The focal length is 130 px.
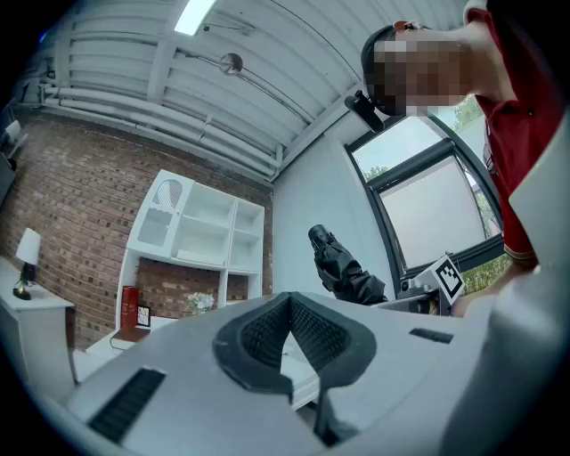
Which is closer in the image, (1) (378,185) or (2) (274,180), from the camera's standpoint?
(1) (378,185)

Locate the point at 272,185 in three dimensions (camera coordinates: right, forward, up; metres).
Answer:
(-0.213, 2.103, 0.663)

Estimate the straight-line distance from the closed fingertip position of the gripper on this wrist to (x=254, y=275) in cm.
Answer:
114.4

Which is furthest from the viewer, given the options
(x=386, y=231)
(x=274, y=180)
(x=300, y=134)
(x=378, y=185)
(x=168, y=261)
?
(x=274, y=180)

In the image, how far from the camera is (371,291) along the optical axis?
14.5cm

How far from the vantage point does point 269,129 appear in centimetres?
156.7

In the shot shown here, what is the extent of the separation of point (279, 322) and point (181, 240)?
4.118ft

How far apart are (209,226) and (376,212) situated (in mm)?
1386

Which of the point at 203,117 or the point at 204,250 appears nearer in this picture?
the point at 204,250

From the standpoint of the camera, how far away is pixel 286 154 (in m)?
1.764

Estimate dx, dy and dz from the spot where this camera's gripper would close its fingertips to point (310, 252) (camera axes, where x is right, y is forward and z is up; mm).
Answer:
(215, 1112, -185)

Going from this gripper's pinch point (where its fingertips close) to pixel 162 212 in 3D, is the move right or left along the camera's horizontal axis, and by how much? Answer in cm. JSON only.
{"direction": "left", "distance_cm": 87.8}

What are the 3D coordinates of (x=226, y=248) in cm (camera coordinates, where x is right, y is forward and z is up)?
(-47.6, 101.7, -17.7)

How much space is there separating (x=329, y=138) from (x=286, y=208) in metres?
1.001

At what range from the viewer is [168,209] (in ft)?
2.553

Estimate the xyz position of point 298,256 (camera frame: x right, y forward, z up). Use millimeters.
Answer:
(124, 1308, -298)

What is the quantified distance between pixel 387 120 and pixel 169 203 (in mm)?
2316

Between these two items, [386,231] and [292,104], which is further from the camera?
[292,104]

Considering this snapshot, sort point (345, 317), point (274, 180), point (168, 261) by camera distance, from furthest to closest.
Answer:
point (274, 180)
point (168, 261)
point (345, 317)

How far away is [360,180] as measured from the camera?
1160 millimetres

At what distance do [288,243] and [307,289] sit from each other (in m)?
0.545

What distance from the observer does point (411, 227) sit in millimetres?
861

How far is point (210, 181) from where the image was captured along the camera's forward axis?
1.435 metres

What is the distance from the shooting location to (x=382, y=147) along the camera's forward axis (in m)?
1.153

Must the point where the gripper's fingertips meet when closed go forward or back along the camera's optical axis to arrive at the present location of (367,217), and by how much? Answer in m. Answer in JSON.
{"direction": "forward", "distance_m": 0.770}

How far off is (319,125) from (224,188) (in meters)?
1.390

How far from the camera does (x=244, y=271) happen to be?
102.1 cm
